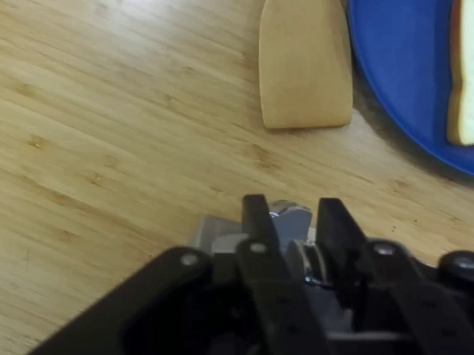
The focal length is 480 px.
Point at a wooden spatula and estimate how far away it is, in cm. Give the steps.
Position in the image: (306, 66)
Opposite edges: (258, 34), (346, 29)
Apparent size = sqrt((346 - 258)**2 + (34 - 29)**2) = 88 px
Physical size ~ 5.9 cm
Distance from the camera = focal length * physical size / apparent size = 480 * 5.9 / 88 = 32.2 cm
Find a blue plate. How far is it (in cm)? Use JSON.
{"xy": [400, 66], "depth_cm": 32.6}
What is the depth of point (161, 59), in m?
0.332
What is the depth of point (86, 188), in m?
0.339
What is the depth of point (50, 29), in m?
0.332
